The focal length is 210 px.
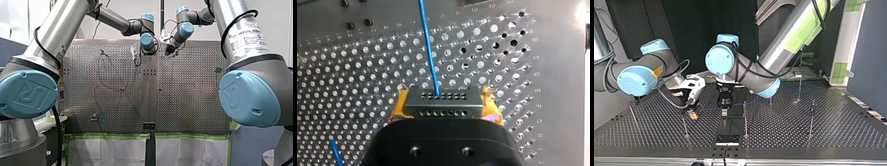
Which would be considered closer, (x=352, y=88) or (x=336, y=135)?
(x=352, y=88)

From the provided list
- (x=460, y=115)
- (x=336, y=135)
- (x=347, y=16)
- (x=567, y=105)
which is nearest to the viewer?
(x=460, y=115)

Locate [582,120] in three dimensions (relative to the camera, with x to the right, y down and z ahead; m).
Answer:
(0.179, 0.041, 0.270)

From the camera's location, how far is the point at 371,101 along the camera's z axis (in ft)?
1.076

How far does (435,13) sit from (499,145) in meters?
0.217

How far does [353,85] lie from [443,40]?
0.162 metres

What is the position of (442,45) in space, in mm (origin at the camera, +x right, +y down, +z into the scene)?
(-2, -56, 269)

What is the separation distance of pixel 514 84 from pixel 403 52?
157mm

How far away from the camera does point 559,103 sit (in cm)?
27.1

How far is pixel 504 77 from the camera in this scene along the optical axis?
276 mm

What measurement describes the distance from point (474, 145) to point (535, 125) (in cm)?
24.6

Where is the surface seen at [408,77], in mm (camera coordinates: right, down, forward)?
(-51, -17, 295)

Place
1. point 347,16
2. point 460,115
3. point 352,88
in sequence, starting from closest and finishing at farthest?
point 460,115 → point 347,16 → point 352,88

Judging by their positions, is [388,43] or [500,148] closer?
[500,148]

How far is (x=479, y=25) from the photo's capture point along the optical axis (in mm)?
250

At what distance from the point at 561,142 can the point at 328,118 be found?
0.370 metres

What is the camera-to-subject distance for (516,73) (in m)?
0.271

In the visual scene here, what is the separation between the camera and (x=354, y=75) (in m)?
0.319

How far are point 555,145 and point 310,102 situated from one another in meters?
0.397

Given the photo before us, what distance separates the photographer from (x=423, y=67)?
28.5 cm

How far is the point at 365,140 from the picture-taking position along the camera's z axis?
0.353 m

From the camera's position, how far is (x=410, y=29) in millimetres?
273

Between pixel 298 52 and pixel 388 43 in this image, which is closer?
pixel 388 43
